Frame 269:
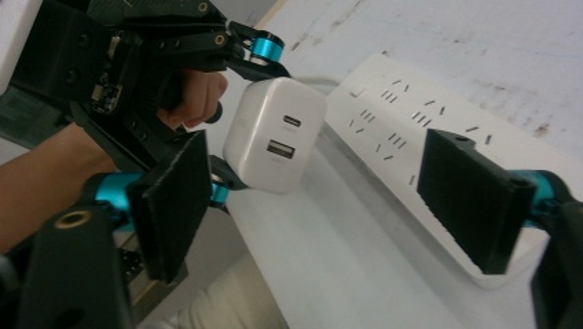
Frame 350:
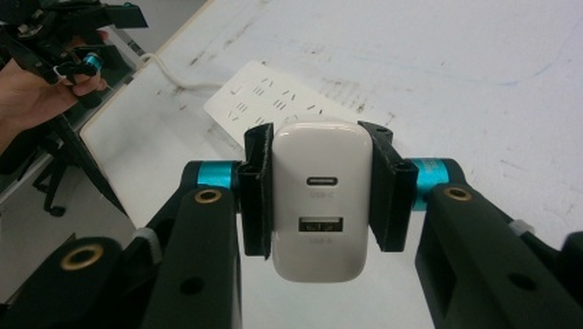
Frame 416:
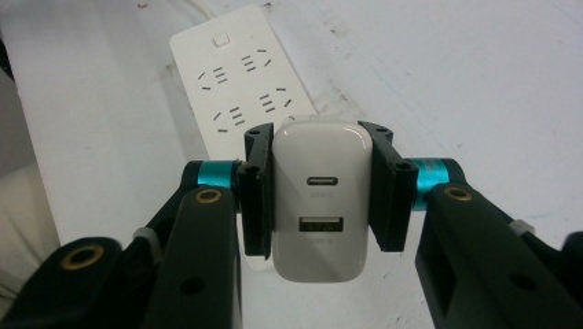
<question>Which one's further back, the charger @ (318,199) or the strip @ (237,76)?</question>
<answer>the strip</answer>
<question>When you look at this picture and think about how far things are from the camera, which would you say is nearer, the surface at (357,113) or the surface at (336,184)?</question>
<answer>the surface at (336,184)</answer>
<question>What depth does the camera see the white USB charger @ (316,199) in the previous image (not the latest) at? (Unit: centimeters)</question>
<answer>approx. 9.4 cm</answer>
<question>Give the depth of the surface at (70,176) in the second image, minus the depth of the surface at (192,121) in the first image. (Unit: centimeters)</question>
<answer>193.2 cm</answer>
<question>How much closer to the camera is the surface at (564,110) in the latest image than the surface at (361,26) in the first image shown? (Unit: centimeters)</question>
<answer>15.0 cm</answer>
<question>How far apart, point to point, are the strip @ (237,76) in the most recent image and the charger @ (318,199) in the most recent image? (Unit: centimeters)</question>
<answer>approx. 17.8 cm</answer>
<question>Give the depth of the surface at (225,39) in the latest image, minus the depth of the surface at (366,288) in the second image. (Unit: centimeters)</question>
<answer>5.4 cm</answer>
